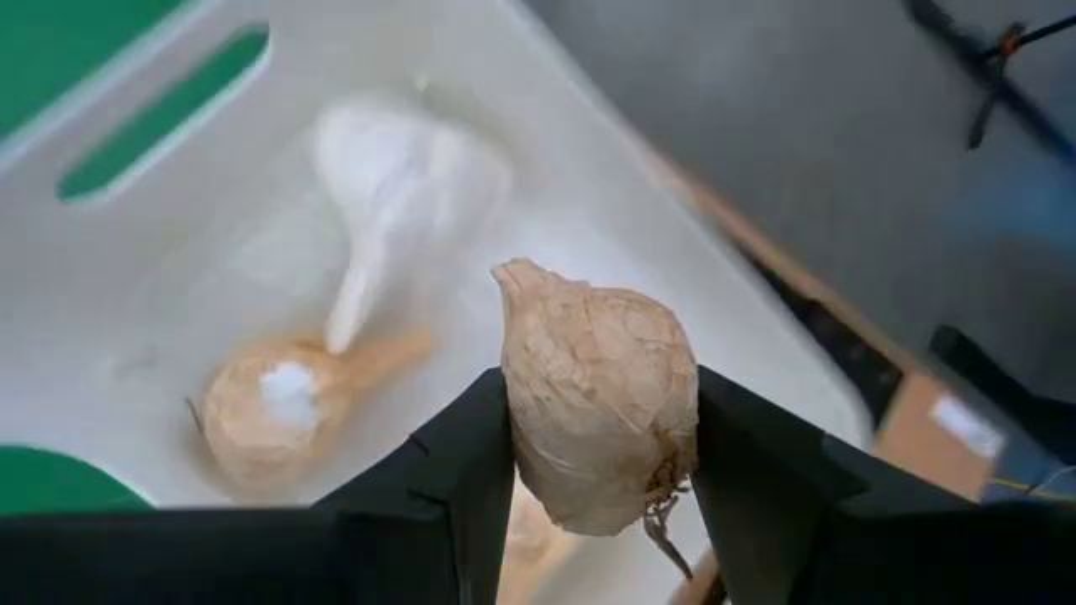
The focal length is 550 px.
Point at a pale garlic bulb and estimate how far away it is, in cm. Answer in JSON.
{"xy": [599, 368], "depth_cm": 8.4}
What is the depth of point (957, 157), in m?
1.685
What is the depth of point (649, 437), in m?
0.084
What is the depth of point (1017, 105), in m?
1.790
